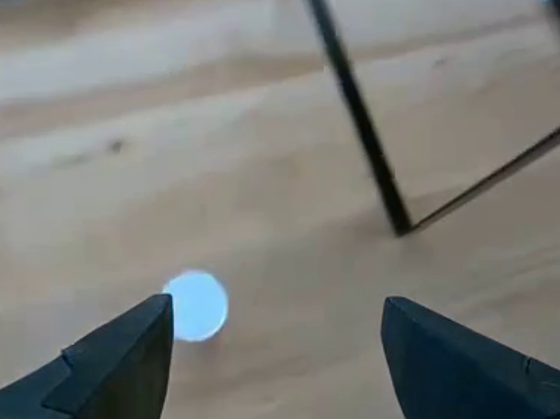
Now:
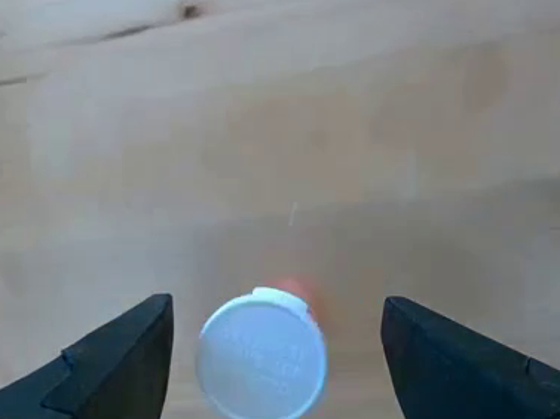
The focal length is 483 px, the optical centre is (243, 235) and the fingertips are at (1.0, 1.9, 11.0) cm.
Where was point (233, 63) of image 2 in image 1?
[147, 174]
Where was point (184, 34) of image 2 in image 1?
[113, 161]
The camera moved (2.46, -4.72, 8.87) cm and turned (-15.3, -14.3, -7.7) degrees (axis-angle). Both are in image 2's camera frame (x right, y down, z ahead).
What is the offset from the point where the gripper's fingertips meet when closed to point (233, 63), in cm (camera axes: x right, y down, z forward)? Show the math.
In image 1: (147, 174)
Lens distortion: small
Without the rotation = (147, 174) rotated by (15.3, 14.3, 7.7) degrees = (285, 32)
Parallax in x = 285 - 233 = 52 px
Pixels from centre = 285 - 243 = 42 px
Depth = (focal length * move right - pixels from centre * move ahead) / parallax = (483 * 2.46 - 42 * 8.87) / 52 = (1188.18 - 372.54) / 52 = 815.64 / 52 = 15.7 cm
Right of the camera = (x - centre x) * depth / focal length = (233 - 243) * 15.7 / 483 = -0.3 cm
Down from the camera = (y - centre y) * depth / focal length = (63 - 235) * 15.7 / 483 = -5.6 cm
Offset = (right, down, depth) - fingertips = (-0.3, -5.6, 15.7) - (1.0, 1.9, 11.0) = (-1.3, -7.5, 4.7) cm
Is that point where the fingertips would close? no
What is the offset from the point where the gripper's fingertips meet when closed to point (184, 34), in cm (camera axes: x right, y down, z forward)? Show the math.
In image 1: (113, 161)
Lens distortion: small
Without the rotation = (113, 161) rotated by (15.3, 14.3, 7.7) degrees = (252, 15)
Parallax in x = 252 - 184 = 68 px
Pixels from centre = 252 - 243 = 9 px
Depth = (focal length * move right - pixels from centre * move ahead) / parallax = (483 * 2.46 - 9 * 8.87) / 68 = (1188.18 - 79.83) / 68 = 1108.35 / 68 = 16.3 cm
Right of the camera = (x - centre x) * depth / focal length = (184 - 243) * 16.3 / 483 = -2.0 cm
Down from the camera = (y - centre y) * depth / focal length = (34 - 235) * 16.3 / 483 = -6.8 cm
Offset = (right, down, depth) - fingertips = (-2.0, -6.8, 16.3) - (1.0, 1.9, 11.0) = (-3.0, -8.7, 5.3) cm
Is that point where the fingertips would close? no
